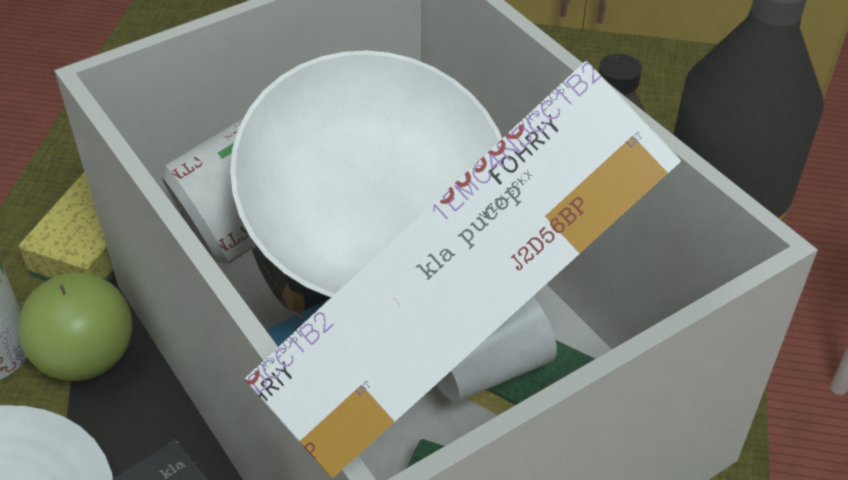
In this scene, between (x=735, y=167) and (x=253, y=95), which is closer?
(x=735, y=167)

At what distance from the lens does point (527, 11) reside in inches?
72.25

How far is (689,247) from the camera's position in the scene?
71.8 cm

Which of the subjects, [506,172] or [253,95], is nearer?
[506,172]

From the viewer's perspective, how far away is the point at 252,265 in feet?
3.01

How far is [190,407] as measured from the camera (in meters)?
0.82

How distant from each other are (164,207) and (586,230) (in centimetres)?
28.5

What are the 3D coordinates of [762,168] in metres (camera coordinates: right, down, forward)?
(0.213, -0.045, 0.698)

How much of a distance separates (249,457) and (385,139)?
22.9 centimetres

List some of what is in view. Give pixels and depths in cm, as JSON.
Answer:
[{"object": "box", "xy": [462, 268], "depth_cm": 48.4}]

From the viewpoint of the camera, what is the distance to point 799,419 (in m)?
1.84

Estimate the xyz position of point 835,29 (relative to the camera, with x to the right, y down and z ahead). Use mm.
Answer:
(625, -320, 1684)

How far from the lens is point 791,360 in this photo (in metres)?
1.93

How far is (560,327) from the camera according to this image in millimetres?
872

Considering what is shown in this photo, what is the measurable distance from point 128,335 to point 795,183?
48.5 cm

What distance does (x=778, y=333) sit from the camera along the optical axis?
68.0 cm

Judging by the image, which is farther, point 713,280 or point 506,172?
point 713,280

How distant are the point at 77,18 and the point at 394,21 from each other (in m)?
1.94
